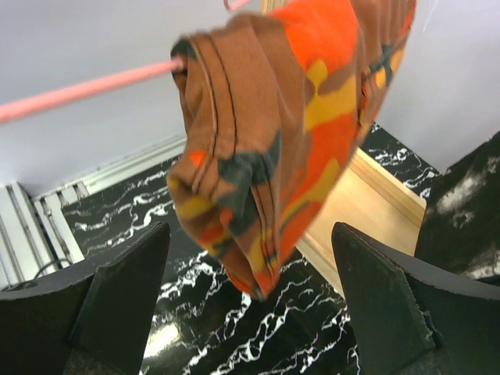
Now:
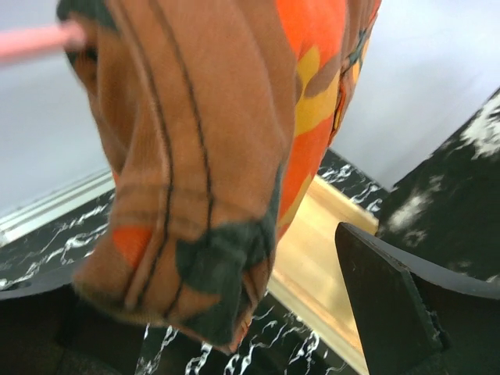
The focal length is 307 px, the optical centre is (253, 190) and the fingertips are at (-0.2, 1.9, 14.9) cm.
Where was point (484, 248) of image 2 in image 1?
out of view
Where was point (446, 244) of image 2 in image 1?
[490, 227]
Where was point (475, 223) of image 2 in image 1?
out of view
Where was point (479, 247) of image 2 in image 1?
out of view
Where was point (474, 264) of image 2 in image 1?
out of view
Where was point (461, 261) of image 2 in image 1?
[497, 247]
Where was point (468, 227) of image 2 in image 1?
out of view
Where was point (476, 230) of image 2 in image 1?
out of view
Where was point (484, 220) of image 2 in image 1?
out of view
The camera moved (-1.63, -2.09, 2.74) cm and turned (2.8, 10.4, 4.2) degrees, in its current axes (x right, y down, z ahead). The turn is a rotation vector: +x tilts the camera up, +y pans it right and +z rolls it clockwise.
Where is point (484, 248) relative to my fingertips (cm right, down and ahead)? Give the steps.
Same point in image 1: out of view, so can't triangulate
Estimated depth ≈ 26.5 cm
Right of the camera ≈ 20.3 cm
Down from the camera ≈ 5.1 cm
Offset = (right, down, depth) − fingertips = (20.3, 5.1, 26.5) − (-0.2, 1.9, 14.9) = (20.5, 3.2, 11.6) cm
Between the fingers? no
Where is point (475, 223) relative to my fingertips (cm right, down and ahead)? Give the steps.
Same point in image 1: out of view, so can't triangulate
Estimated depth ≈ 29.1 cm
Right of the camera ≈ 21.4 cm
Down from the camera ≈ 3.2 cm
Offset = (right, down, depth) − fingertips = (21.4, 3.2, 29.1) − (-0.2, 1.9, 14.9) = (21.6, 1.3, 14.2) cm
Between the fingers? no
